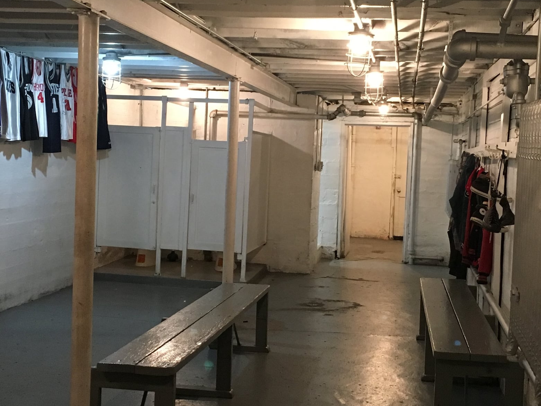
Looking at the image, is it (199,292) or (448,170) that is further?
(448,170)

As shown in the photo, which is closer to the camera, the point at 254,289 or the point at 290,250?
the point at 254,289

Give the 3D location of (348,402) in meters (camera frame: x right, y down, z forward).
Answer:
(0.49, 1.26, 3.67)

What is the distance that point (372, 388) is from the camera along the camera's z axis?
12.9 feet

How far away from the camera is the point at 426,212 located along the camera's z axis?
357 inches

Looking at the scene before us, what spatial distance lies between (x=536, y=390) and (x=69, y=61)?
5315 millimetres

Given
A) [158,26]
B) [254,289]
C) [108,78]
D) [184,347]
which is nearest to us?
[184,347]

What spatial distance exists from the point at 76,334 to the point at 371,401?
1894 mm

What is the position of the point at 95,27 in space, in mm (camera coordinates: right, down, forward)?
(-878, -881, 2928)

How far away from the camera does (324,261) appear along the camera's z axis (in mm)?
9100

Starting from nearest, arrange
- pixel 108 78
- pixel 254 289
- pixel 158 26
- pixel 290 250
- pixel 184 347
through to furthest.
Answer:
pixel 184 347, pixel 158 26, pixel 254 289, pixel 108 78, pixel 290 250

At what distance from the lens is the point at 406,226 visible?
912 cm

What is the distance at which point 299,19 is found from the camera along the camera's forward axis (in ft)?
13.9

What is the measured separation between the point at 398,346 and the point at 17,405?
2925 millimetres

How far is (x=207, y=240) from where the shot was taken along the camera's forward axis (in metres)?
6.90

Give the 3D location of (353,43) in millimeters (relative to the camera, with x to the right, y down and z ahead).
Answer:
(532, -1016, 3728)

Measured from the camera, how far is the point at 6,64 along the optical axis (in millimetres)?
5259

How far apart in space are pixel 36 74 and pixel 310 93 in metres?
3.74

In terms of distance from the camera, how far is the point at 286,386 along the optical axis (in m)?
3.93

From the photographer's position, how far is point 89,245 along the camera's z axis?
2.94 m

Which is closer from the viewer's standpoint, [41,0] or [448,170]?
[41,0]

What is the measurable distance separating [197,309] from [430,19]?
2.55m

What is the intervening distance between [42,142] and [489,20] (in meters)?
4.39
